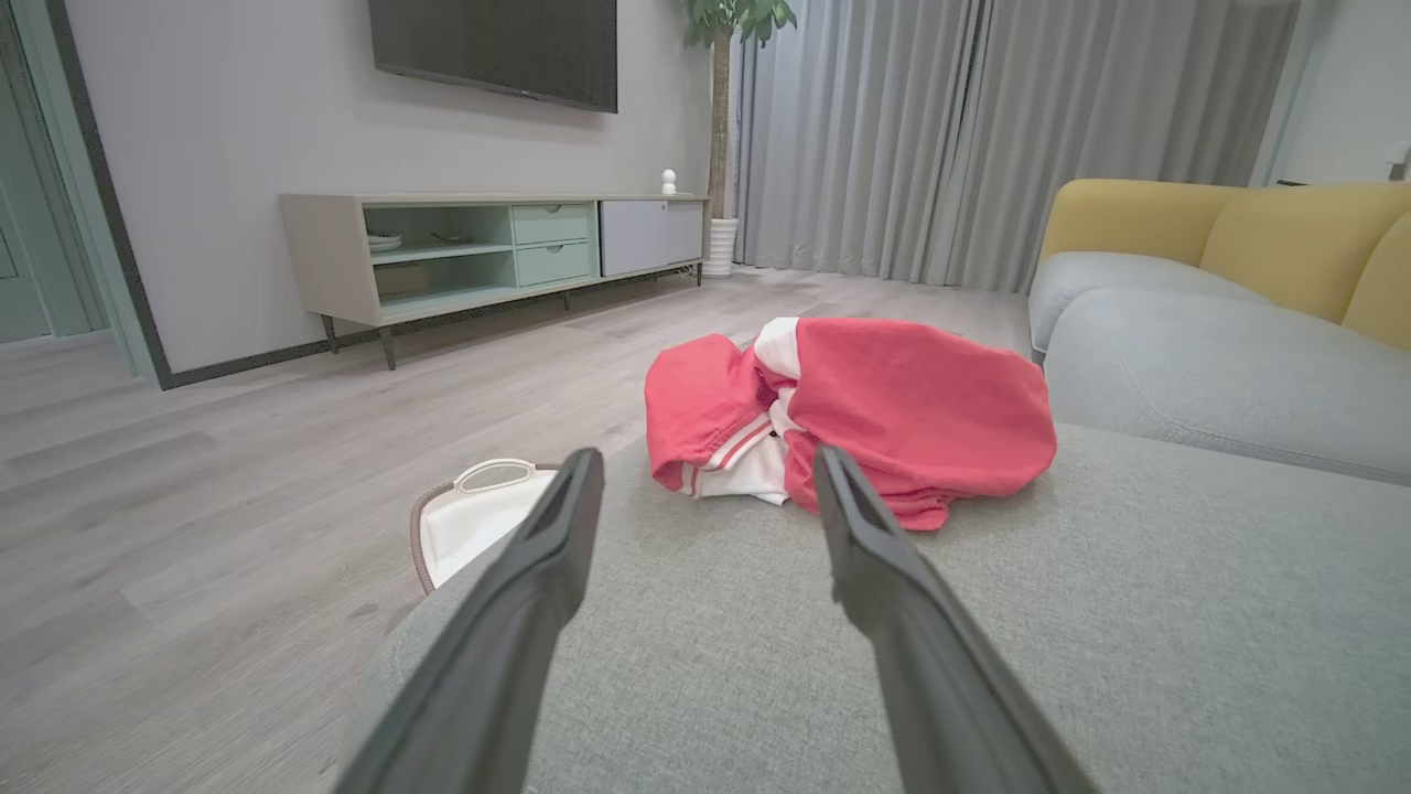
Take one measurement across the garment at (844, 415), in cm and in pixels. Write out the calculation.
True size ≈ 26.1 cm
Opposite edges: (647, 384), (1055, 448)
Size in the image = √((1055 - 647)² + (448 - 384)²) = 413 px
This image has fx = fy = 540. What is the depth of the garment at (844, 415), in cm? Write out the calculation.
Depth = focal length × true size / size in the image = 540 × 26.1 / 413 = 34.1 cm
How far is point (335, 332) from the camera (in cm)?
183.1
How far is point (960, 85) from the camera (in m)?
3.174
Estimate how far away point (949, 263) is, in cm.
351.2
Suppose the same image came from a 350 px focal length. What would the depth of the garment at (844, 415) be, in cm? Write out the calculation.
Depth = focal length × true size / size in the image = 350 × 26.1 / 413 = 22.1 cm
